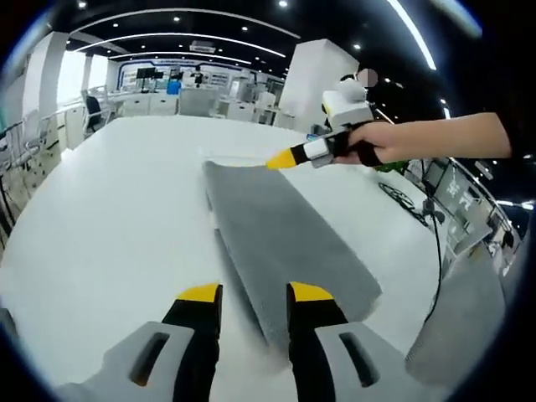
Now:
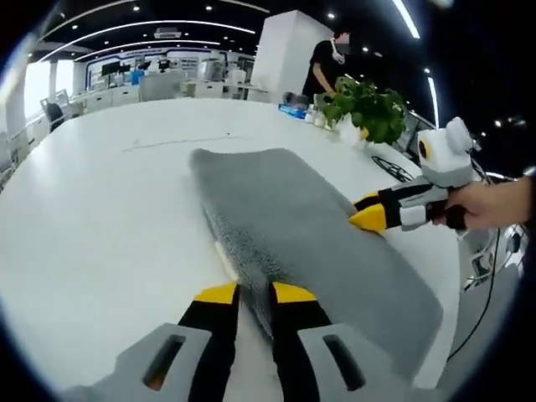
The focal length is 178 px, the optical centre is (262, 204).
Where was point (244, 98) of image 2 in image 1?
[271, 121]
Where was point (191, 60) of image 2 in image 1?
[221, 76]
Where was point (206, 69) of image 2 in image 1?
[239, 88]
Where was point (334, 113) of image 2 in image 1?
hidden
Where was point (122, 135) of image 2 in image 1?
[196, 144]
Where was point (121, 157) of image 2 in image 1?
[206, 161]
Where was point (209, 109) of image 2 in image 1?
[254, 134]
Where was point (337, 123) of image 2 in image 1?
hidden
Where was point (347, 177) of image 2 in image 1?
[353, 195]
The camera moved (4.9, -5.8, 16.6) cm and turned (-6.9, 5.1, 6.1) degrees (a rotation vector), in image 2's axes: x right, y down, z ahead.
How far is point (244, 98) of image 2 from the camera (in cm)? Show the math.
Same point in image 1: (271, 121)
Lens distortion: too large to triangulate
Depth by eye ~ 345.6 cm
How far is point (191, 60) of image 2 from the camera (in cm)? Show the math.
Same point in image 1: (221, 76)
Lens distortion: too large to triangulate
Depth by eye ~ 441.4 cm
